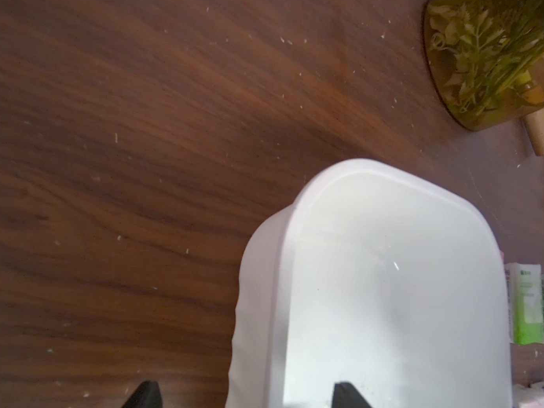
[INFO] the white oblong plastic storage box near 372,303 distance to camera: 7.7 inches.
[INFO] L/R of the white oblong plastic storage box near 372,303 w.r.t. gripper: Right.
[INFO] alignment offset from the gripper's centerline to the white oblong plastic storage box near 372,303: Right by 3.5 inches, down by 1.6 inches.
